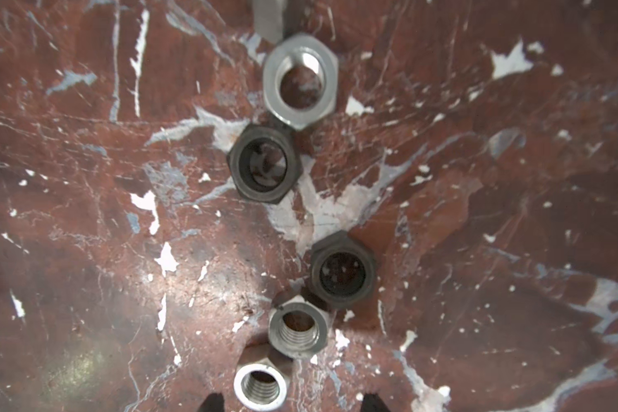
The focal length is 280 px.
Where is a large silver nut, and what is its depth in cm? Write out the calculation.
Position in the image: (300, 51)
Edges: (262, 81), (337, 81)
Apparent span = 337 - 262 = 75 px
True span: about 2.3 cm
Distance from the camera = focal length * true span / apparent span = 280 * 2.3 / 75 = 8.6 cm
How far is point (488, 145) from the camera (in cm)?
9.7
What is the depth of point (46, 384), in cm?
14.8
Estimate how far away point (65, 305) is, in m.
0.133
